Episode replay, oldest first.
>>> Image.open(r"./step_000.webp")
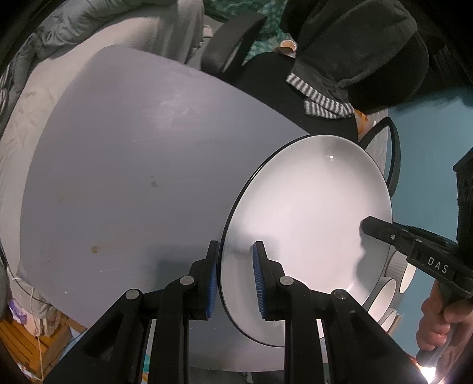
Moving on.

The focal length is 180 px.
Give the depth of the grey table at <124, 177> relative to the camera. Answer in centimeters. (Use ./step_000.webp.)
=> 17.5 cm
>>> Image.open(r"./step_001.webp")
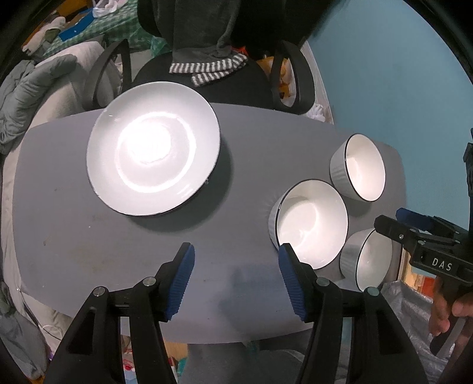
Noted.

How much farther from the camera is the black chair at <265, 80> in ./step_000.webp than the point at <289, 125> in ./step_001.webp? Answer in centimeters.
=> 15.8 cm
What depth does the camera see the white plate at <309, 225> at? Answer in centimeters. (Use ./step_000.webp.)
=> 14.2 cm
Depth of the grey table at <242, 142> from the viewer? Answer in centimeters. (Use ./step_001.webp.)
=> 24.4 cm
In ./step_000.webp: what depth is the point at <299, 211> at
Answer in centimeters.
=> 13.7 cm
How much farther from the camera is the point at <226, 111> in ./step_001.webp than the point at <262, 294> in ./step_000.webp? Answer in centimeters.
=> 17.0 cm
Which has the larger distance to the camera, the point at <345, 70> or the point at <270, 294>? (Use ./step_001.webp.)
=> the point at <345, 70>
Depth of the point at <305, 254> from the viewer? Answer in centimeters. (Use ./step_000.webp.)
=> 14.2 cm
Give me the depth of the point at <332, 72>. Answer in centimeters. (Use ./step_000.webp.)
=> 37.9 cm
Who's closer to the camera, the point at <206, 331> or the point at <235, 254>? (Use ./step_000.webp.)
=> the point at <235, 254>
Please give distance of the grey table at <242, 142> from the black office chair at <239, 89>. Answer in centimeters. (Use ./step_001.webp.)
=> 32.8 cm
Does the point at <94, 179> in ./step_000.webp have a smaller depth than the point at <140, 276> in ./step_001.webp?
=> yep
